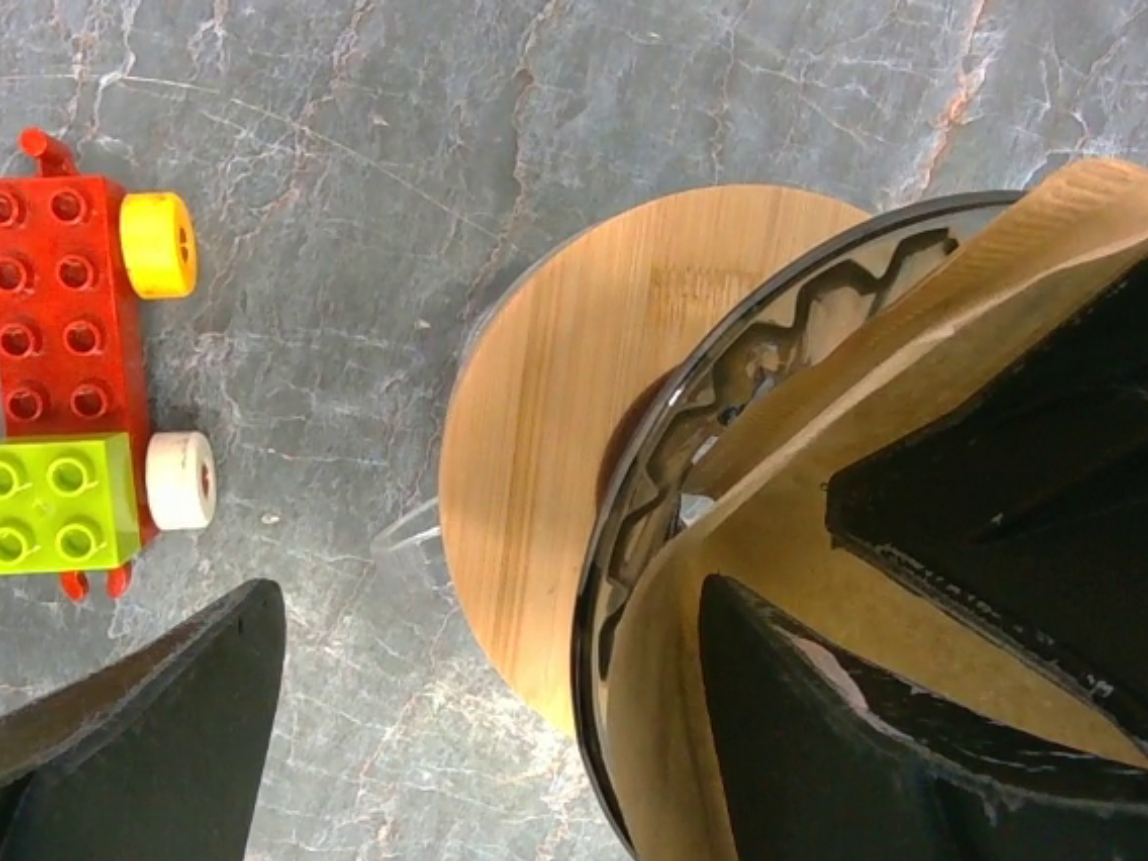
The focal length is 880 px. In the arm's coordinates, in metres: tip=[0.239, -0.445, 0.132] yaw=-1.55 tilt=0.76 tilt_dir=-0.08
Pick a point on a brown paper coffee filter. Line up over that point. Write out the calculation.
Brown paper coffee filter: at (1023, 273)
Spot straight below the gripper: (477, 566)
Error right in the picture: about 0.066 m
Error up in the picture: about 0.051 m
Picture right, in the arm's axes = (cos(yaw), sin(yaw)) = (cos(-1.55), sin(-1.55)) = (0.021, -1.000)
Picture up, in the arm's axes = (-sin(yaw), cos(yaw)) = (1.000, 0.021)
Move = error right * picture right + error up * picture up = 0.066 * (0.021, -1.000) + 0.051 * (1.000, 0.021) = (0.052, -0.065) m
New position = tip + move = (0.239, -0.445) + (0.052, -0.065) = (0.291, -0.510) m
Length of the move = sqrt(0.052^2 + (-0.065)^2) = 0.083 m
Lined up before moving (within 0.02 m)? 0.083 >= 0.02, so no
